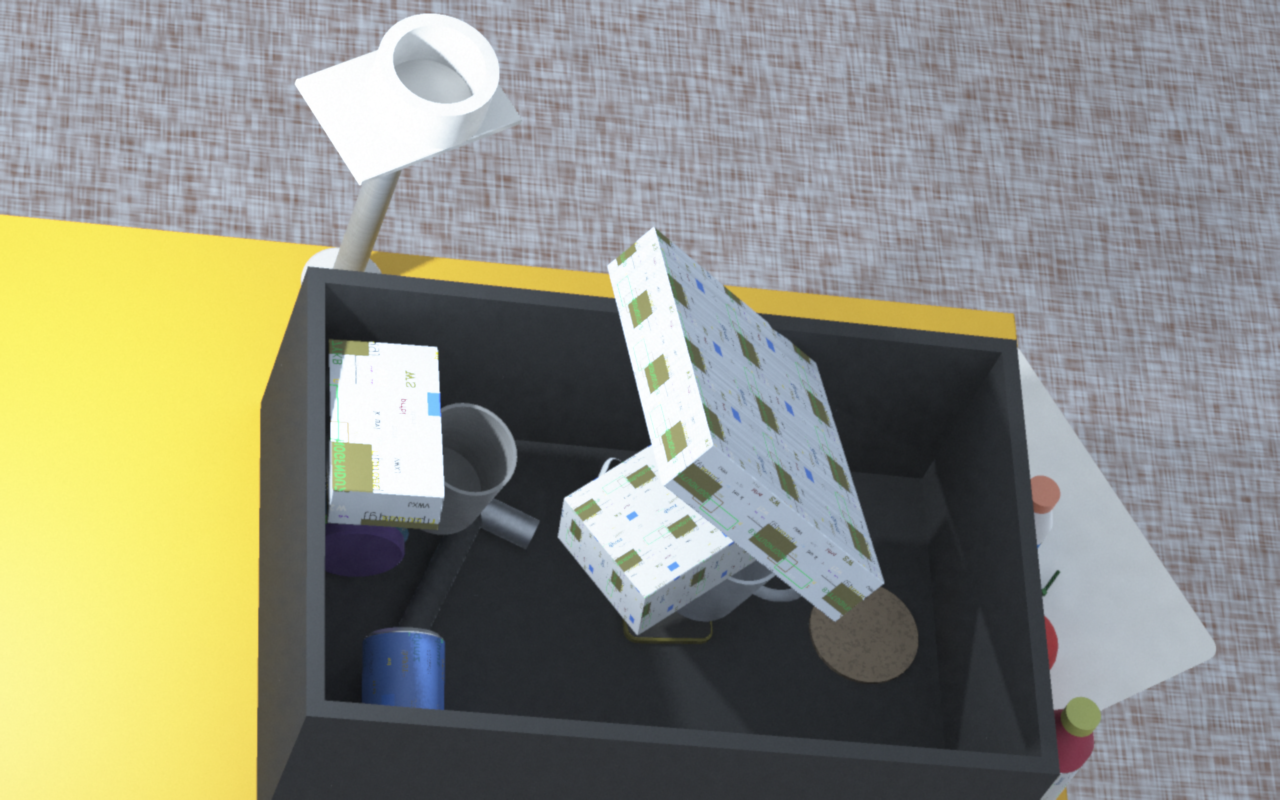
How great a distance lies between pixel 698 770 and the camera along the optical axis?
10.402ft

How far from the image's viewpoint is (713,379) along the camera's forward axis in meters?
3.145

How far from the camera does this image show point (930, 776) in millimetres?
3196

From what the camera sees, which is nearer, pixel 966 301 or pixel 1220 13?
pixel 966 301

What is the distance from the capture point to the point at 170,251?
350.2cm

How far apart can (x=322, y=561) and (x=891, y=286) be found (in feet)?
5.268

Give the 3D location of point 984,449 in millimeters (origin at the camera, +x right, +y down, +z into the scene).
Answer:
(289, 41, 3416)

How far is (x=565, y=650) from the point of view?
3397mm

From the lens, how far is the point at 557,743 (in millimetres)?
3119

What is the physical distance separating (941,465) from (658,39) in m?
1.309

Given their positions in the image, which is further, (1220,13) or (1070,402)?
(1220,13)

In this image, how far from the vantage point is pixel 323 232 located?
446.9 centimetres

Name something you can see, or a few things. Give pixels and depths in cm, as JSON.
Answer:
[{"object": "box", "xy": [383, 435], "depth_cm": 320.7}]

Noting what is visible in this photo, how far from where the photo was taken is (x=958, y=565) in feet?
11.331

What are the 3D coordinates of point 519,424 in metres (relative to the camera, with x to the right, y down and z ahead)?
(-0.102, 0.021, 3.467)

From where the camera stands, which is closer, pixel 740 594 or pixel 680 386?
pixel 680 386

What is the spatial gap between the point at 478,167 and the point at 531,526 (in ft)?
3.961

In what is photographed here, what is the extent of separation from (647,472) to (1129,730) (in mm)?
1279
